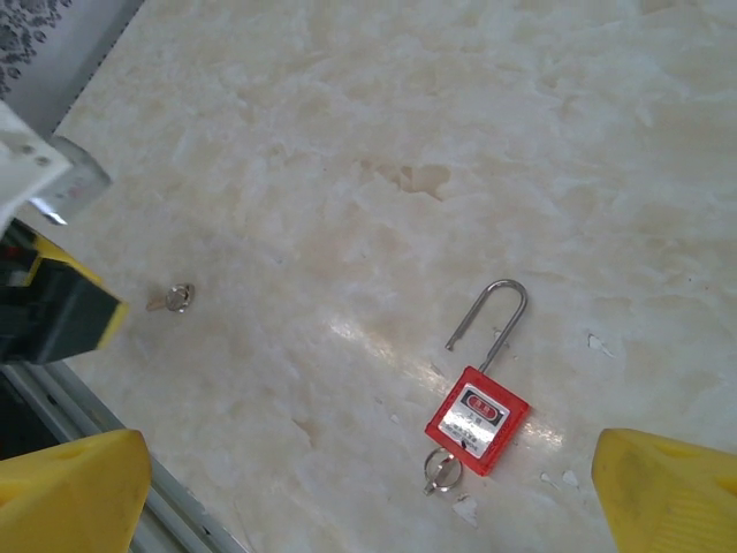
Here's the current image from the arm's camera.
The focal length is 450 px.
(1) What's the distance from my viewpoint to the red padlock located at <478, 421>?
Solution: 24.0cm.
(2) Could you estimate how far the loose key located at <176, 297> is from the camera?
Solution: 38.5cm.
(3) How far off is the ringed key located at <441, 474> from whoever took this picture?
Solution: 25.6cm.
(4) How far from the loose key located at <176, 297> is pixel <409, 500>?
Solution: 25.2cm.
